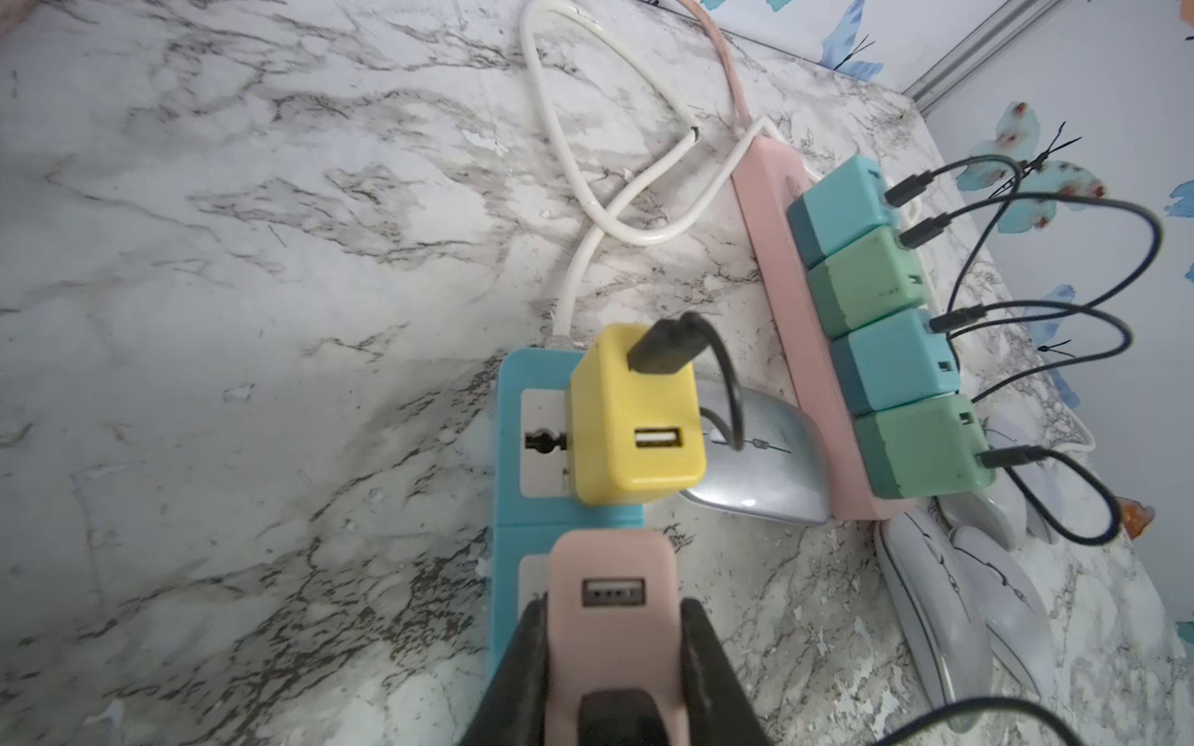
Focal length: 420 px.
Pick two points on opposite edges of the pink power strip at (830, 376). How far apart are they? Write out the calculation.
True size ≈ 22.5 cm
Edges: (753, 142), (878, 519)
Size in the image = √((878 − 753)² + (519 − 142)²) = 397 px
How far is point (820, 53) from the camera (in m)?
0.453
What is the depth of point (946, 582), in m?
0.234
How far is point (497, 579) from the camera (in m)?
0.122
